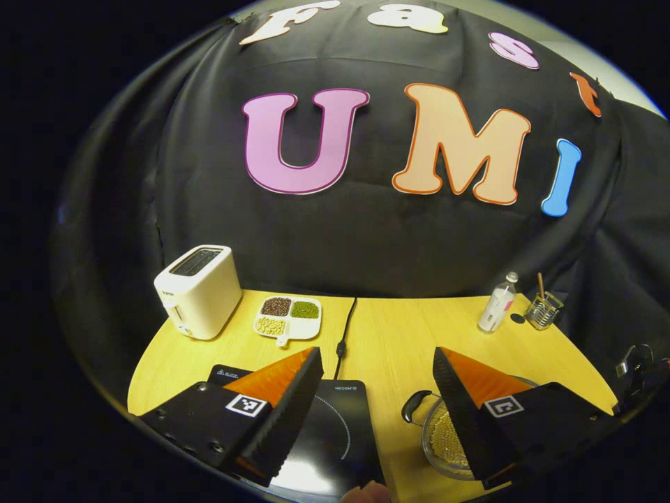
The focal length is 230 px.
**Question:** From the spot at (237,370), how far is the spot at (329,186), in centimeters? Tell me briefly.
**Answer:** Straight line: 44.6 cm.

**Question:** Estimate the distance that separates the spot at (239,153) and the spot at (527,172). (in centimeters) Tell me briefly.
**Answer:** Straight line: 71.8 cm.

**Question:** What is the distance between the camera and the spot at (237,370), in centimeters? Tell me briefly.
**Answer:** About 31.0 cm.

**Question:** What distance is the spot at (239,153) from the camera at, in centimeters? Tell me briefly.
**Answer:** I'd say 44.7 cm.

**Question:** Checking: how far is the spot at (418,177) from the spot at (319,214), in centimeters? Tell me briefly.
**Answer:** Close to 23.6 cm.

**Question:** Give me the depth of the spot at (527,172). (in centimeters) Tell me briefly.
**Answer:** 37.4 cm or so.

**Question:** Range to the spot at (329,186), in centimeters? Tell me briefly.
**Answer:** Roughly 46.2 cm.

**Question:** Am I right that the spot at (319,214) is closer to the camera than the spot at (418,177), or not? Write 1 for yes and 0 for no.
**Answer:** 0

